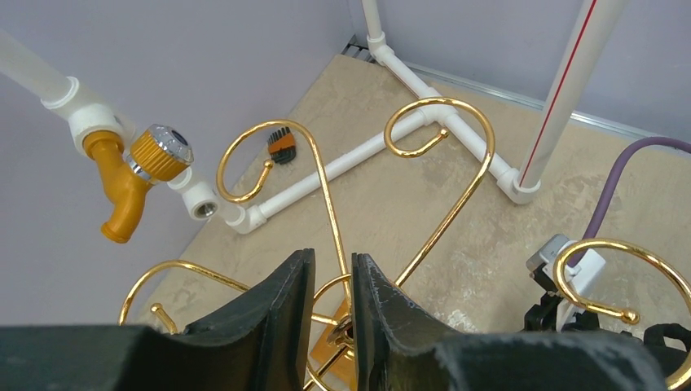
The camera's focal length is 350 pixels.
Prompt: In this picture, how far from the camera is the point at column 538, row 190? No need to be exact. Reply in plain English.
Response: Along the camera's viewing axis, the point at column 538, row 190 is 45 centimeters out.

Prompt: camera distance: the point at column 87, row 244 less than the point at column 529, row 137?
Response: Yes.

Prompt: Estimate how far the point at column 461, row 313 lies from the point at column 529, row 137 in the physical scene. No need to be exact. Reply in plain English.
Response: The vector from the point at column 529, row 137 to the point at column 461, row 313 has a length of 29 centimeters.

Prompt: Identify whichever of the point at column 461, row 313 and the point at column 135, row 198 lies farther from the camera. Reply in plain English.
Response: For the point at column 461, row 313 versus the point at column 135, row 198, the deeper object is the point at column 461, row 313.

Prompt: camera to the point at column 204, row 48 distance pls
No need to be exact. Reply in plain English.
Response: The range from the camera to the point at column 204, row 48 is 47 centimeters.

Prompt: Tell me how far into the scene the point at column 476, row 321 sits, measured from the camera. No need to be exact. Reply in plain English.
Response: The camera sees the point at column 476, row 321 at a depth of 44 centimeters.

